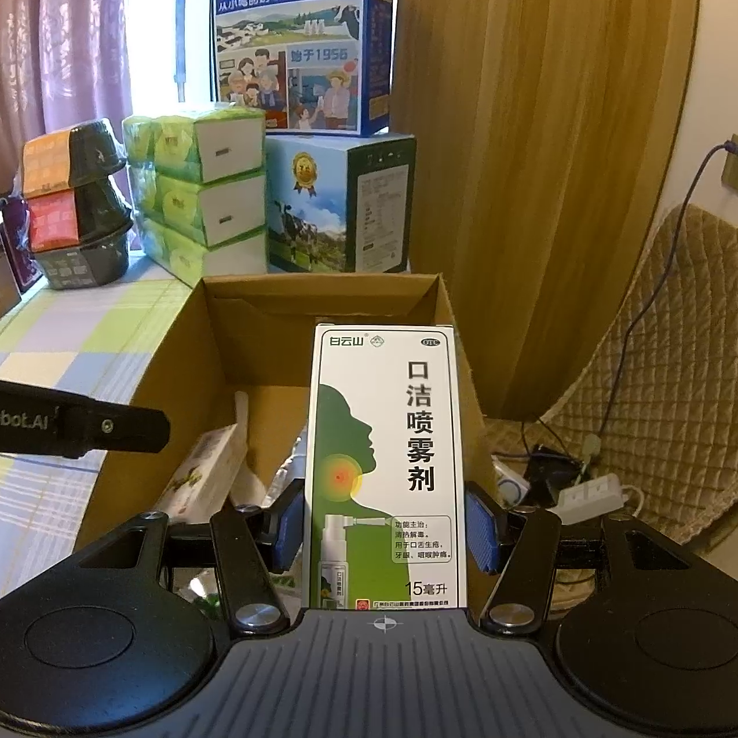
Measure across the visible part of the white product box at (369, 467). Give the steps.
Real size ≈ 4.9 cm
Opposite edges: (306, 467), (461, 467)
Size in pixels = 461 − 306 = 155 px
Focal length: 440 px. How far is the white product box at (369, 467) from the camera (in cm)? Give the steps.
Distance from the camera = focal length × real size ÷ size in pixels = 440 × 4.9 ÷ 155 = 13.9 cm
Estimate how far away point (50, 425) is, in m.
0.09
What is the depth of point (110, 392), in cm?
41.8
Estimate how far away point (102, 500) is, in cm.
19.5
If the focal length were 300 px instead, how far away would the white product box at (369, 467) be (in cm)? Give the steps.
Distance from the camera = focal length × real size ÷ size in pixels = 300 × 4.9 ÷ 155 = 9.5 cm
